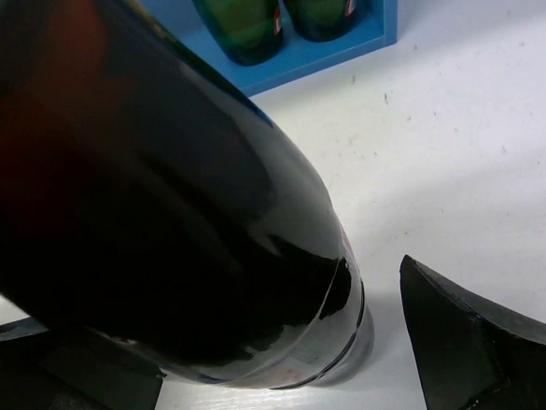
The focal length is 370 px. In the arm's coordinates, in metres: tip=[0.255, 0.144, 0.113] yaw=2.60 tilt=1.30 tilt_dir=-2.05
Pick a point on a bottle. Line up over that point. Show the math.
Bottle: pixel (245, 27)
Where the gripper would land: (335, 312)
Gap right in the picture ≈ -0.060 m
Gap up in the picture ≈ 0.229 m
Picture right, in the arm's axes = (cos(yaw), sin(yaw)) = (cos(2.60), sin(2.60)) = (-0.857, 0.516)
Picture up, in the arm's axes = (-sin(yaw), cos(yaw)) = (-0.516, -0.857)
Move = gap right × picture right + gap up × picture up = -0.060 × (-0.857, 0.516) + 0.229 × (-0.516, -0.857) = (-0.067, -0.227) m
Target = tip + move = (0.255, 0.144) + (-0.067, -0.227) = (0.188, -0.083) m
Distance to move = √((-0.067)² + (-0.227)²) = 0.237 m
Already lined up (within 0.02 m)? 0.237 ≥ 0.02, so no
